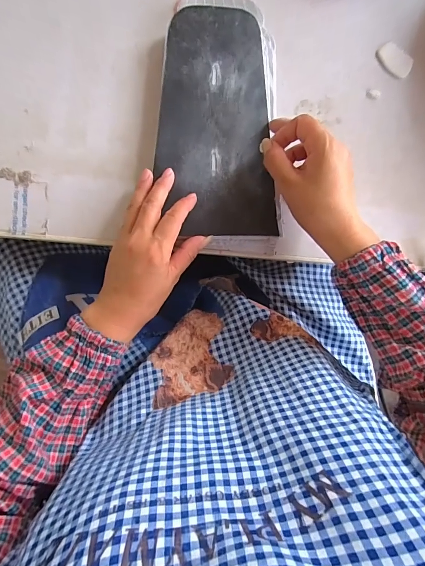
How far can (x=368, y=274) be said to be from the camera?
0.939 feet

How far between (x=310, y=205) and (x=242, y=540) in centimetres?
25.3

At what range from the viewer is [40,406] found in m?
0.287

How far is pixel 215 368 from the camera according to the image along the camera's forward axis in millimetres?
350

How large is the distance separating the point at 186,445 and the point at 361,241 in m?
0.225

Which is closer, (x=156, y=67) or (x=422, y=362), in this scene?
(x=422, y=362)

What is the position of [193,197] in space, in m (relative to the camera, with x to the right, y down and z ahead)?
(-0.020, -0.089, 0.337)

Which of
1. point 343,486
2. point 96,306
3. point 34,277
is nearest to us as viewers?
point 343,486

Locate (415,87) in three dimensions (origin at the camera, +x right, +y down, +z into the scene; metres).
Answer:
(0.242, -0.232, 0.380)

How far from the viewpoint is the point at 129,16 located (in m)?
0.365

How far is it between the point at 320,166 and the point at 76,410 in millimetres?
317

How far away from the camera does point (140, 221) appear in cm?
31.4

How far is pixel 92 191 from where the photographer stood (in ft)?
1.191

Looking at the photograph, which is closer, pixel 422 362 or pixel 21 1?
pixel 422 362

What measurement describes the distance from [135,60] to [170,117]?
0.283 ft

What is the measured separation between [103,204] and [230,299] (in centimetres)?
18.6

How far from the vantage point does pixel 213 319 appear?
0.398m

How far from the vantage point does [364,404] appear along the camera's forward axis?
265mm

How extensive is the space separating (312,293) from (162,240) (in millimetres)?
203

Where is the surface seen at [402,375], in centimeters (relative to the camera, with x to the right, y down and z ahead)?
(16.4, 8.0, 27.9)

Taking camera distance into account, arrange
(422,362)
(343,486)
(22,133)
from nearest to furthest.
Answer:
(343,486), (422,362), (22,133)

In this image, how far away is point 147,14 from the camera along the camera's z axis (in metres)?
0.365
